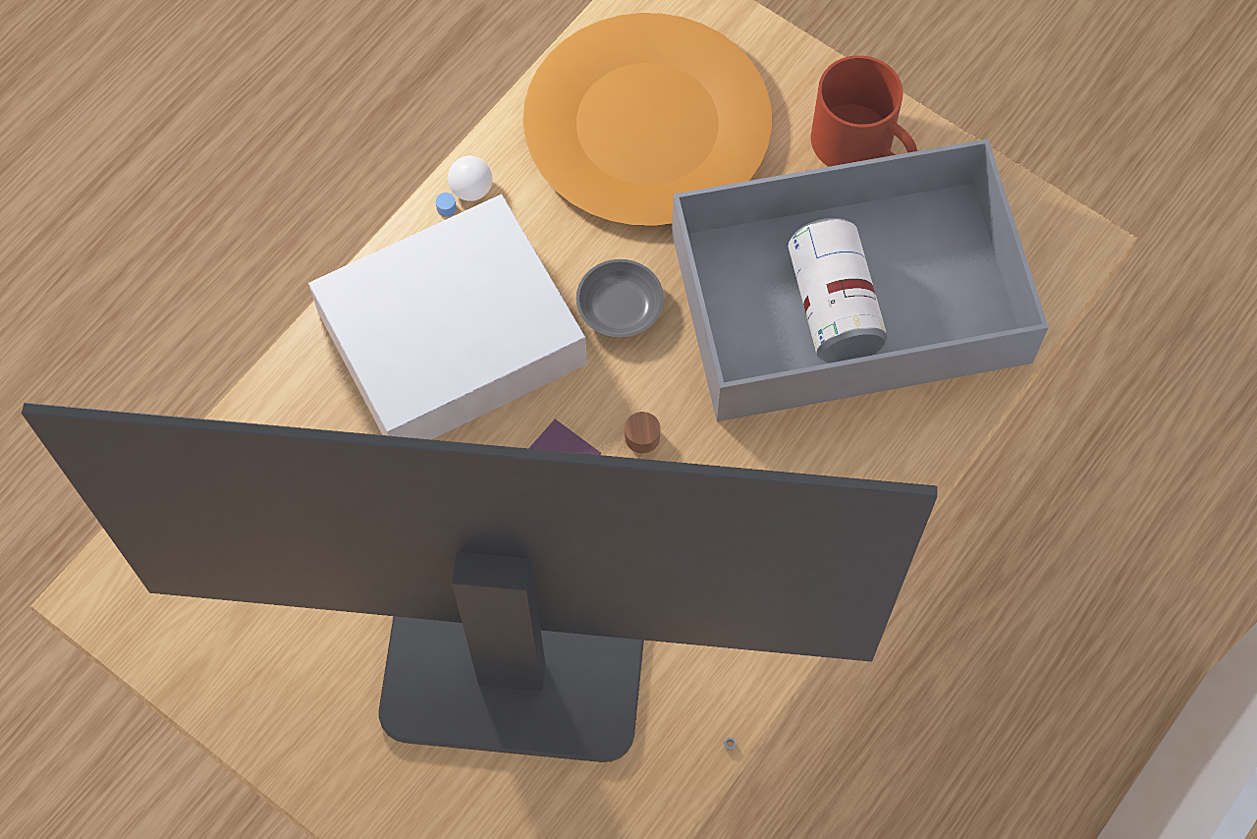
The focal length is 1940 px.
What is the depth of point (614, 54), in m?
1.93
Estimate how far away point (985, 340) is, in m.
1.73
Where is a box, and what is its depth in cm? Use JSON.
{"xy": [450, 322], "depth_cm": 175.4}
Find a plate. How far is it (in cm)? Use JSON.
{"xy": [645, 115], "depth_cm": 190.5}
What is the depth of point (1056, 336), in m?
1.81
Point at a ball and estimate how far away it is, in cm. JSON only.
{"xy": [469, 178], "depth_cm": 183.5}
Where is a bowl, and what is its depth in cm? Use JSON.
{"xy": [620, 298], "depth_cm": 182.5}
